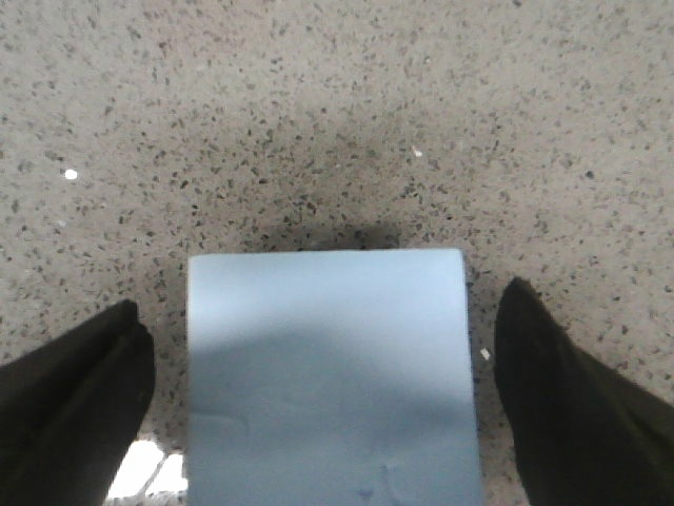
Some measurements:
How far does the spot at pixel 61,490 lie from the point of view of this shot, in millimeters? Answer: The spot at pixel 61,490 sits about 71 mm away.
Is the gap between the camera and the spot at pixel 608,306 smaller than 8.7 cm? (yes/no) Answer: no
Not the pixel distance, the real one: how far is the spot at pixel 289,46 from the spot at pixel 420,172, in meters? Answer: About 0.063 m.
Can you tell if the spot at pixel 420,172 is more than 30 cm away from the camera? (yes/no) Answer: no
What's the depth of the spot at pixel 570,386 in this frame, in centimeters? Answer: The depth is 8.1 cm.
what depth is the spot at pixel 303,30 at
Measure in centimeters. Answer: Depth: 18.2 cm.
